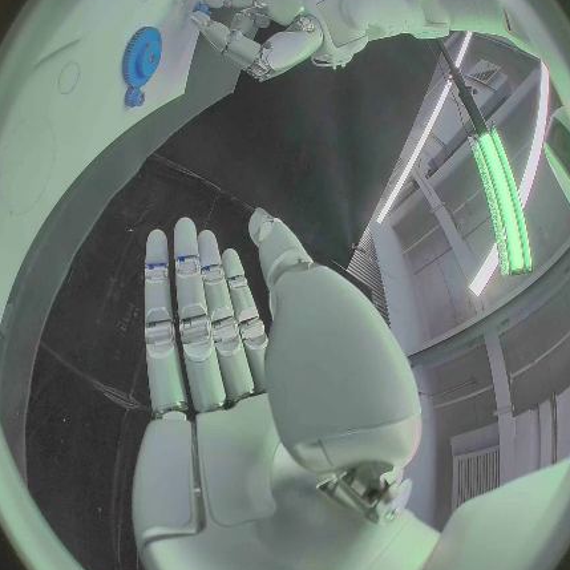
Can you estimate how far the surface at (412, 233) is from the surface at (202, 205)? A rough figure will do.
312 cm.
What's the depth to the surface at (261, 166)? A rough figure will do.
83 cm.
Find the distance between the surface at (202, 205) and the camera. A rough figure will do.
79 cm.
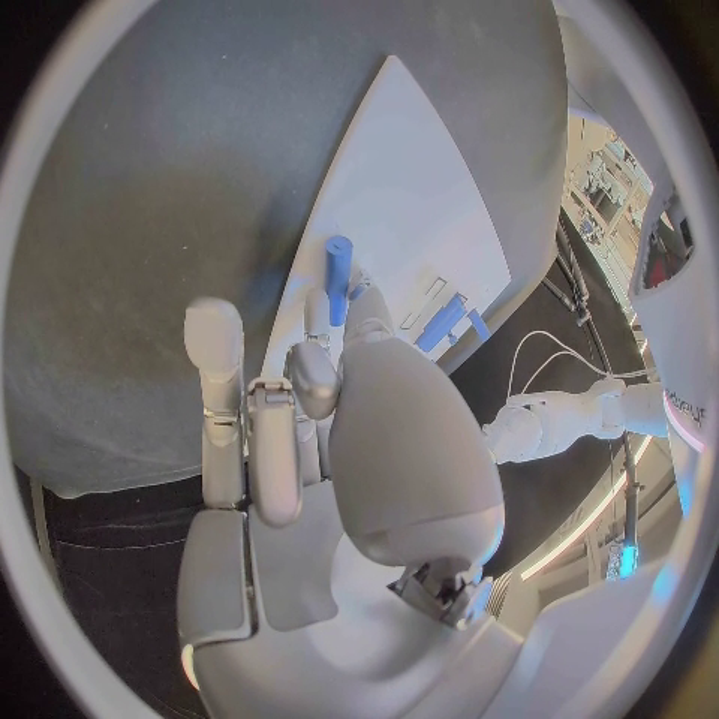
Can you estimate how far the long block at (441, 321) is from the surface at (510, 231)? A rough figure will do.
13 cm.
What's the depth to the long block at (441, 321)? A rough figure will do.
19 cm.
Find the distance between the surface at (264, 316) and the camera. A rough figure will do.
12 cm.
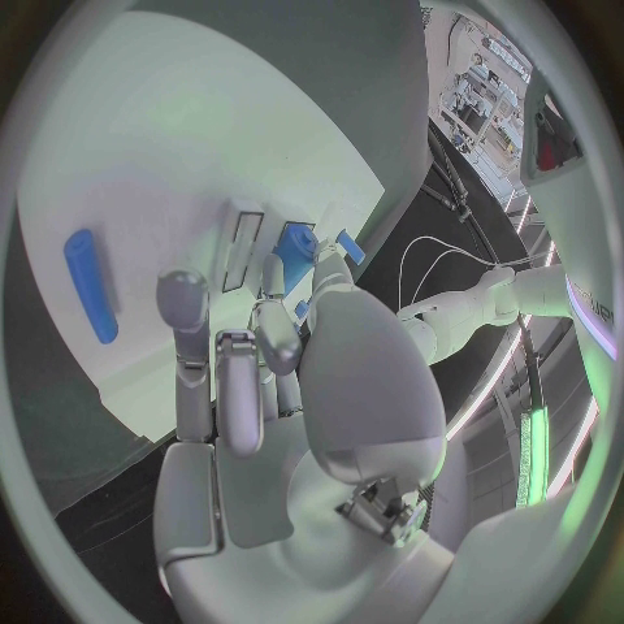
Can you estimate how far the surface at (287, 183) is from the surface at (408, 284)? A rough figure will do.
71 cm.
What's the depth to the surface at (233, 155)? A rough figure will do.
7 cm.
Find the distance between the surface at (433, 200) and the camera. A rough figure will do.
53 cm.
